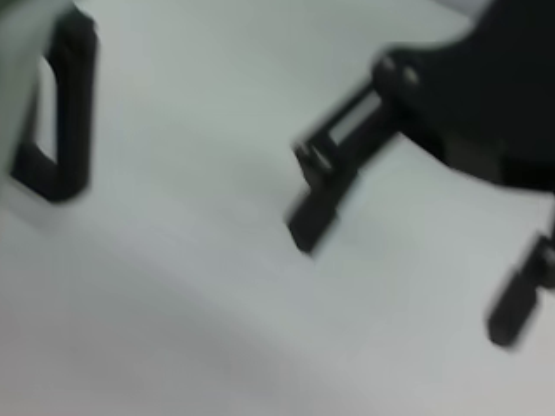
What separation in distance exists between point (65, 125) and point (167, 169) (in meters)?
0.111

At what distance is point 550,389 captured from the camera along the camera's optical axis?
540 millimetres

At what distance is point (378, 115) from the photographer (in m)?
0.381

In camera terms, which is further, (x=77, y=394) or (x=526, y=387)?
(x=526, y=387)

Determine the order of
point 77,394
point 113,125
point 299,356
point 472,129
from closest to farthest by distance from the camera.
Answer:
point 472,129 < point 77,394 < point 299,356 < point 113,125

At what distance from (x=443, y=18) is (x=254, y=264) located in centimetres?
36.0

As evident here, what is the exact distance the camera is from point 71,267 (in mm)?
479

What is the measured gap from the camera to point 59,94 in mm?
446

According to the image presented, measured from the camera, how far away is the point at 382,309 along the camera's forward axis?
53.8cm

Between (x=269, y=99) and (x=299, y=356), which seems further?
(x=269, y=99)

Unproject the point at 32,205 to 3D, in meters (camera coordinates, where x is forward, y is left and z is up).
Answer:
(0.501, 0.117, 0.001)

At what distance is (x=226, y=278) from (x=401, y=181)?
0.523 feet

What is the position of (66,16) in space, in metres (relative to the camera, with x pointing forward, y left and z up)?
(0.430, 0.087, 0.080)

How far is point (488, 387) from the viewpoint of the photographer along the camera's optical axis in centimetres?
52.4

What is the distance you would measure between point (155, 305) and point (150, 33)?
0.761 ft

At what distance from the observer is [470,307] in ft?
1.852

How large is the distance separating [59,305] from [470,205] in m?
0.276

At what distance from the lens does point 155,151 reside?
22.31 inches

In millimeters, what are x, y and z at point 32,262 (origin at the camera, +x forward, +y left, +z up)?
(473, 110, -25)

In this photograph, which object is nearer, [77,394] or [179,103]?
[77,394]

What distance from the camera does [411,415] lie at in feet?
1.610

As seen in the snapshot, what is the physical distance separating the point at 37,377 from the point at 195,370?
0.230 ft

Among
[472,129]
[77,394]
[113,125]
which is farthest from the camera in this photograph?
[113,125]
